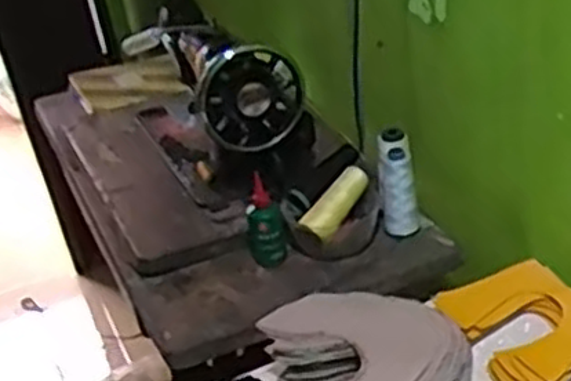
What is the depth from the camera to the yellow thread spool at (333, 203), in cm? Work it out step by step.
Edges: (366, 173), (311, 233)
Physical size across the view: about 10.3 cm
Size in the image = sqrt((366 - 311)^2 + (233 - 173)^2) = 81 px
Focal length: about 870 px
Depth = focal length * physical size / size in the image = 870 * 10.3 / 81 = 110.6 cm
